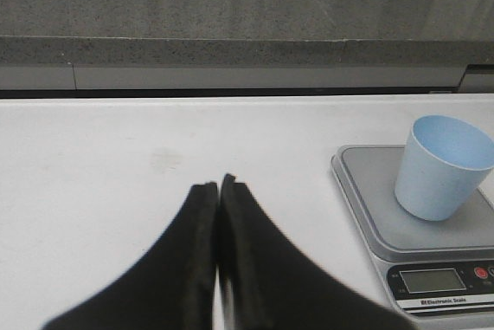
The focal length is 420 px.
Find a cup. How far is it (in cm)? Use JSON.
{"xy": [437, 179], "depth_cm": 37.6}
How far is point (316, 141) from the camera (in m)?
0.555
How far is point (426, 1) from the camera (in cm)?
72.2
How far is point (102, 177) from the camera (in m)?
0.480
